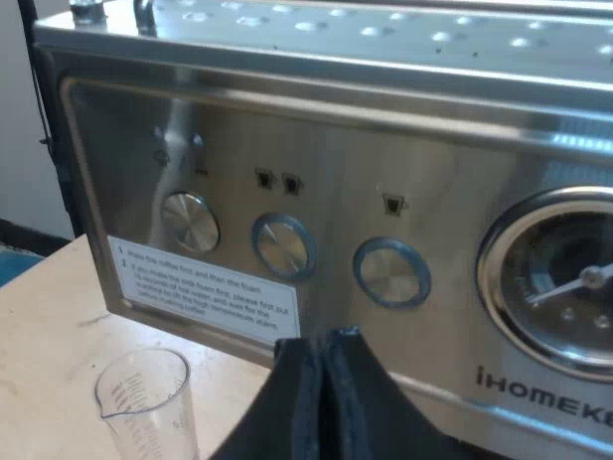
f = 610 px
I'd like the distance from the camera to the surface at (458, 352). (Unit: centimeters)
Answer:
14.9 centimeters.
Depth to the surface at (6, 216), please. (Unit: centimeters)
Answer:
201.2 centimeters.
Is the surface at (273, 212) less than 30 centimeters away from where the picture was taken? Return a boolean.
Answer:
True
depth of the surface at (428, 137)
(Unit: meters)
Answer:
0.126 meters.
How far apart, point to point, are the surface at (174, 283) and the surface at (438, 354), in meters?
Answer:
0.085 meters.
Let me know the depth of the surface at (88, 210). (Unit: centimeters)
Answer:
19.3 centimeters.
